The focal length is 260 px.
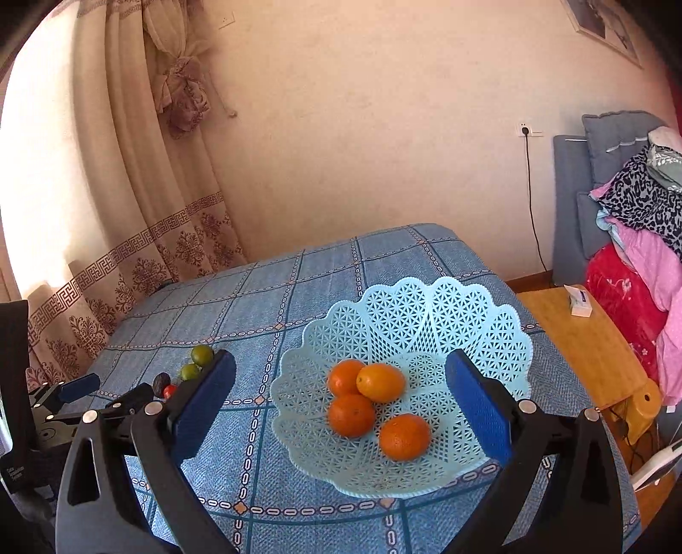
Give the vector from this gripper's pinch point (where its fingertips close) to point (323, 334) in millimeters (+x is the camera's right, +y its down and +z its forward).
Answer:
(-17, 22, 146)

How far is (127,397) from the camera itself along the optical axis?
0.440 feet

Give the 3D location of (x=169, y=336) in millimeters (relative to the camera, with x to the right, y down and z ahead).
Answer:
(-317, 106, 413)

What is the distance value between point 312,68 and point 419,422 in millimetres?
1243

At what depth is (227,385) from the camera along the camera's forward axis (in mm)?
98

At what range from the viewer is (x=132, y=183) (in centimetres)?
60.7

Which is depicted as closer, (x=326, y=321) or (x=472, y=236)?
(x=326, y=321)

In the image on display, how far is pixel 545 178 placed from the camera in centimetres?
97.6

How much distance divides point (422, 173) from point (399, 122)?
0.823 ft

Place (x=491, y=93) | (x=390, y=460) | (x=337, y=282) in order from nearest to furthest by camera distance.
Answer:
(x=390, y=460) < (x=337, y=282) < (x=491, y=93)

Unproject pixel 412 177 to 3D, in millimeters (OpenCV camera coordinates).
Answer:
(333, -457, 1080)

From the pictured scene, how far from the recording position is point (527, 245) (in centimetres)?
117.1

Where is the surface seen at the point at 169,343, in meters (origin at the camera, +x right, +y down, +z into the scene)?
(-0.305, 0.115, 0.394)

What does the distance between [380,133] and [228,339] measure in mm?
1016

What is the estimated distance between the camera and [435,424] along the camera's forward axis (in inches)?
7.19

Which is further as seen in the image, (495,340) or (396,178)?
(396,178)

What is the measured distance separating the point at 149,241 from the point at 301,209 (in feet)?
2.31

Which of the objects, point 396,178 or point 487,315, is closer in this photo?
point 487,315

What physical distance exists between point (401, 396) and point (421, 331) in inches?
3.05

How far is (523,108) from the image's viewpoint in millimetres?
824

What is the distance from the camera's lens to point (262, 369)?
305mm

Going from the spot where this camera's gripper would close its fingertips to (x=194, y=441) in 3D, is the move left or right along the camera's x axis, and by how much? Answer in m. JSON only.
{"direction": "left", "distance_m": 0.049}

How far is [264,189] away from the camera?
1.15 metres

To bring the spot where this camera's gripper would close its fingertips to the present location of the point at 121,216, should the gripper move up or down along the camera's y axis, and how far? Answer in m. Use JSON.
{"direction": "up", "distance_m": 0.228}

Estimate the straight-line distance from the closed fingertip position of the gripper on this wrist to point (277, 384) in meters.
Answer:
0.12

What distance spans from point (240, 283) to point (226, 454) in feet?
1.29

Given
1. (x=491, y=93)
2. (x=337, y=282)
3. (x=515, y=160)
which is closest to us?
(x=337, y=282)
